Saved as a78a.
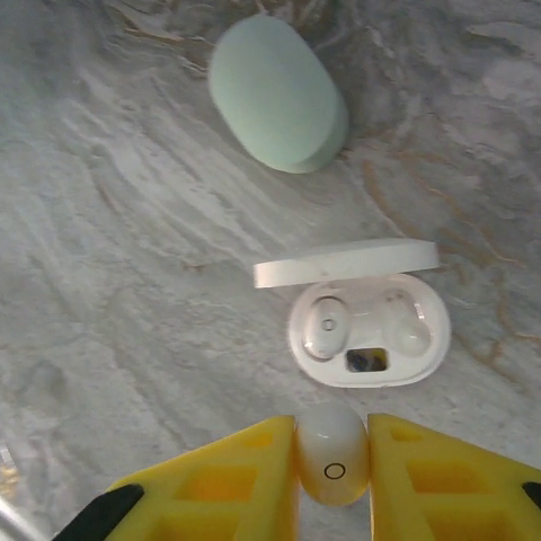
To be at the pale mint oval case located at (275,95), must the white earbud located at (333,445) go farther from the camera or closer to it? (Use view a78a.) farther
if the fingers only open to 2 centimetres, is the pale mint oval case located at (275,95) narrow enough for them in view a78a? no
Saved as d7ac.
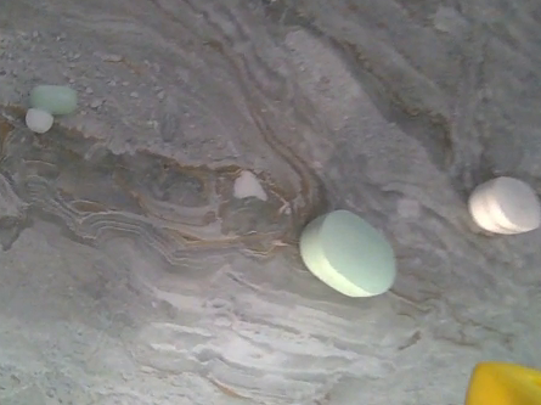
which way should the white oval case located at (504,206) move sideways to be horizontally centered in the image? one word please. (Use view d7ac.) left
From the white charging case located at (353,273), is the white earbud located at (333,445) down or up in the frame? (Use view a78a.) down
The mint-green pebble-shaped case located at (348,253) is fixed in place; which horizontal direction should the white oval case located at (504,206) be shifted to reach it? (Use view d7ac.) left
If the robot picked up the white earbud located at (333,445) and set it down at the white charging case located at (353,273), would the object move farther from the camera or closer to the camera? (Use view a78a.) farther
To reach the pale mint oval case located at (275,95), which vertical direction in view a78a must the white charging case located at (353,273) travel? up
